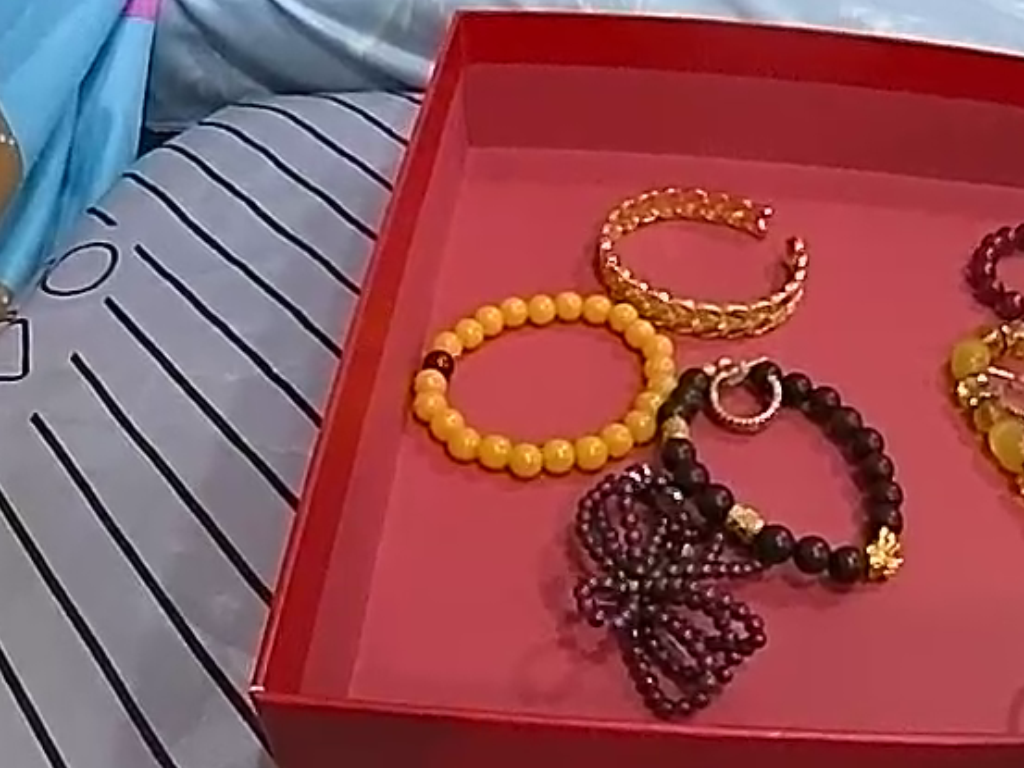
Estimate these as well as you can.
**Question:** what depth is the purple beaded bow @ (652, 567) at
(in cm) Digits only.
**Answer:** 23

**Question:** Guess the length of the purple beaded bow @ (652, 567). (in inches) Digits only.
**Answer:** 2

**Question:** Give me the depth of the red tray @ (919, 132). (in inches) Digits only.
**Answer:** 12

